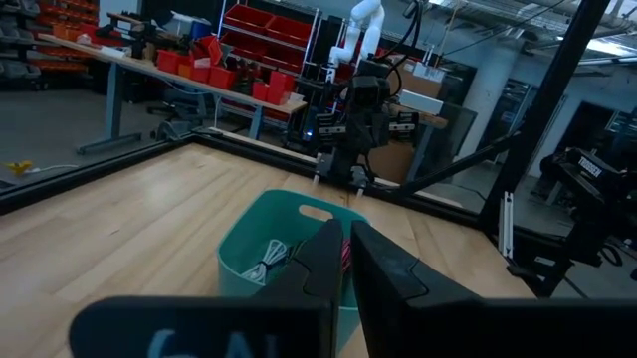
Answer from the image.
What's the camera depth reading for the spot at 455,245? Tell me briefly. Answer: 2.1 feet or so.
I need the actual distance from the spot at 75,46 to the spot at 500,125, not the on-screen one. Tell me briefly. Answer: Estimated: 17.3 feet.
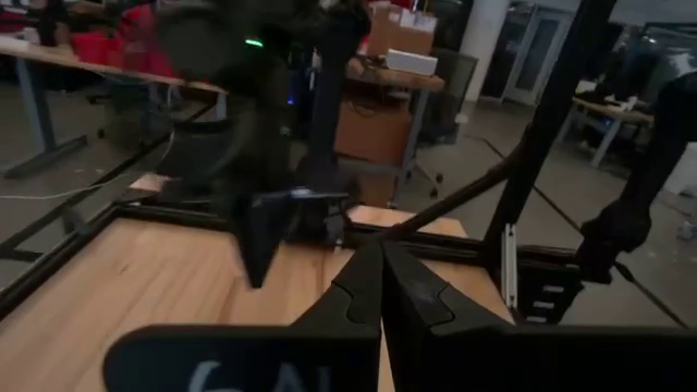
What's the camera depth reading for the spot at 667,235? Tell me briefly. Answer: 11.0 feet or so.
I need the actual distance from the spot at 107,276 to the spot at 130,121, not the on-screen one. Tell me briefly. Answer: Estimated: 10.8 feet.
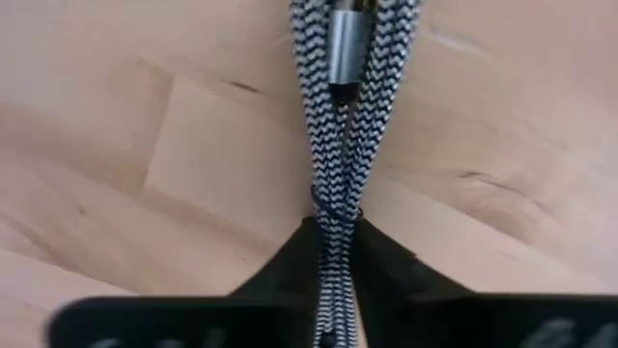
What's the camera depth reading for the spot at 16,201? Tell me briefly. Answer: 0.4 feet or so.
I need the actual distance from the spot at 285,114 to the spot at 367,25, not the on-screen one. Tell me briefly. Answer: Estimated: 0.1 feet.
